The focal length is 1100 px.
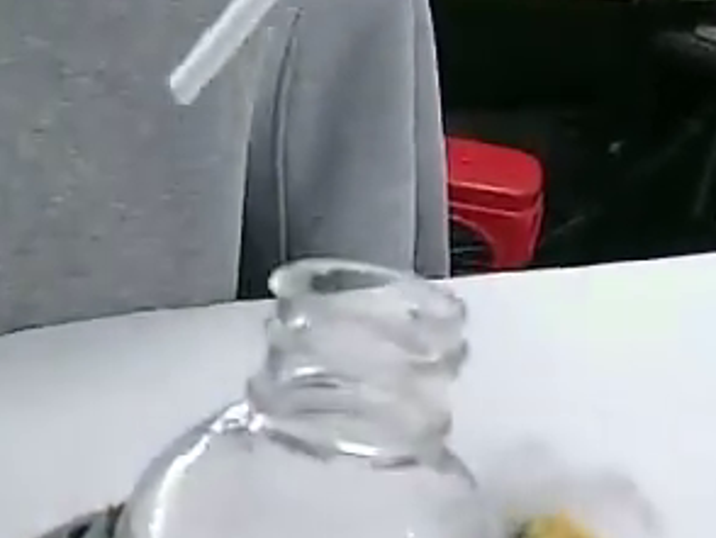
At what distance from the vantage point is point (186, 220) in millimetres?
595

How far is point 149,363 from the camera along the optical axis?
0.55 metres

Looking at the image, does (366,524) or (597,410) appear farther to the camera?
(597,410)

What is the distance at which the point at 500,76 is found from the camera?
6.315 ft

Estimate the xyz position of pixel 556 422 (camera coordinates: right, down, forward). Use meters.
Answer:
(0.097, 0.076, 0.552)

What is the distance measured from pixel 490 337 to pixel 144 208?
0.678 feet

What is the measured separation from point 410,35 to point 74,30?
20.7cm

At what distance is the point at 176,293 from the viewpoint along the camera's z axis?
24.10 inches

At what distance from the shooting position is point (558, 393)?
57.8 cm

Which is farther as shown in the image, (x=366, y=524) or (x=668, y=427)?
(x=668, y=427)

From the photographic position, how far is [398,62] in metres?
0.65

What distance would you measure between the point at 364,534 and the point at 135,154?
0.48 meters

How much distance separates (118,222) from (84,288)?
41mm

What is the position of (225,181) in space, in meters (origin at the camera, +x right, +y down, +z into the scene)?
(-0.073, -0.048, 0.601)

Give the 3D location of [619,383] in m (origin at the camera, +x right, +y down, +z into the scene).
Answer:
(0.138, 0.061, 0.597)

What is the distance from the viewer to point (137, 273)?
0.59m

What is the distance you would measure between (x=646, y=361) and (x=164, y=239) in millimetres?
276

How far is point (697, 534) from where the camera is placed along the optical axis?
0.48 metres

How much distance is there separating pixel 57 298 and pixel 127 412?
98mm

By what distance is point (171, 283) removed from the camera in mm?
608
